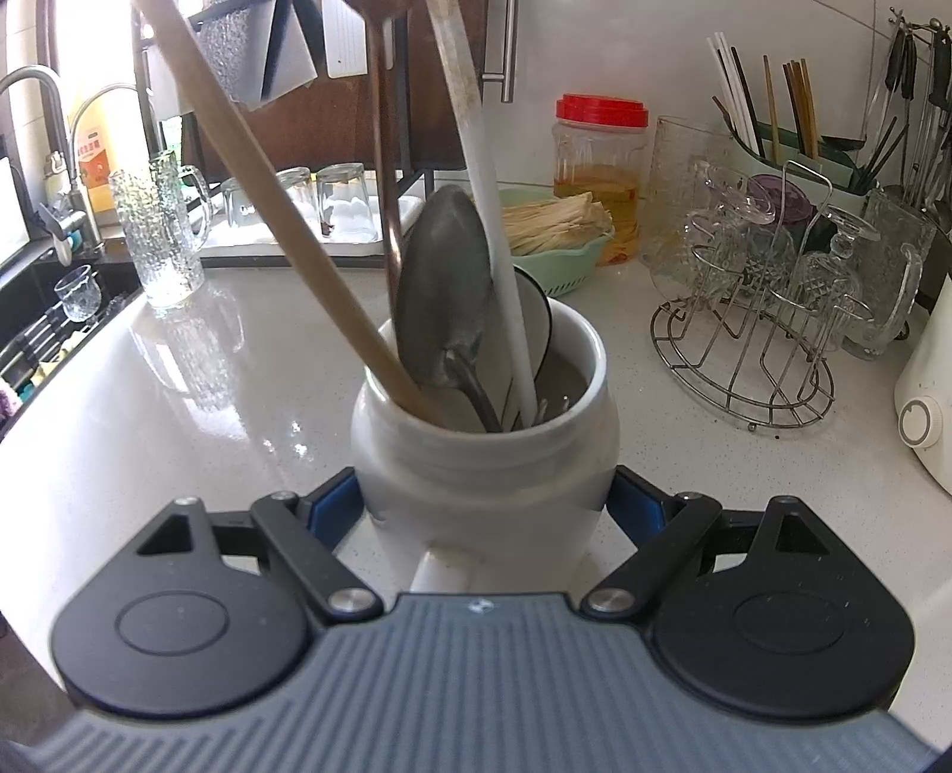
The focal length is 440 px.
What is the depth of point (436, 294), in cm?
9.0
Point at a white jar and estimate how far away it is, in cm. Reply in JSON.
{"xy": [481, 514], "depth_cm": 9.2}
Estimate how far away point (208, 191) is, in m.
0.410
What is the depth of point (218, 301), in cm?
38.1
